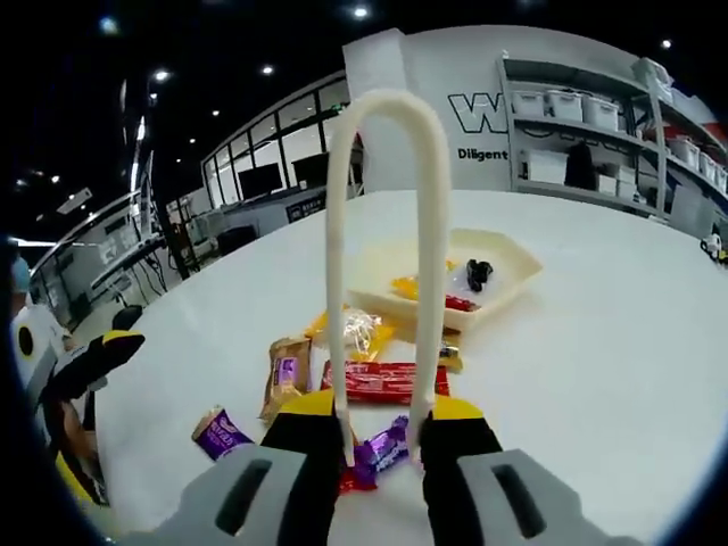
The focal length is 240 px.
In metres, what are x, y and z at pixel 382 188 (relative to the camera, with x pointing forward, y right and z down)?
(2.476, 0.069, -1.051)

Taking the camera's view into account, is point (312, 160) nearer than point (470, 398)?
No

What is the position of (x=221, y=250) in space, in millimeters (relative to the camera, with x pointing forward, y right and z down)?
(2272, -1740, -379)

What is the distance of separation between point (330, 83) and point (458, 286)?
388.3cm

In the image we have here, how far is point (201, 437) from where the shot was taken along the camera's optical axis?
0.108 meters

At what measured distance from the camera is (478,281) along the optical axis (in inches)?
8.25

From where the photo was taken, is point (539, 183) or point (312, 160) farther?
point (312, 160)

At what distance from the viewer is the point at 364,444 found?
10.9cm

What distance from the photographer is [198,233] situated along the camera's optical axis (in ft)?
11.823

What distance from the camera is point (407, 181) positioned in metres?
2.324

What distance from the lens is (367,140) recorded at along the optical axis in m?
2.240

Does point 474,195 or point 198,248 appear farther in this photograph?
point 198,248

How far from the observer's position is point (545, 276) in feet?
0.799

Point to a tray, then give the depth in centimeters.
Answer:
(512, 269), 24.7 centimeters

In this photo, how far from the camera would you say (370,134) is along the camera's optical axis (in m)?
2.196

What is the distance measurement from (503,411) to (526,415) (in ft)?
0.054

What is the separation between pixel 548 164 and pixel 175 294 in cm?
233.3

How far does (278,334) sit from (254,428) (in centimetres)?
10.6
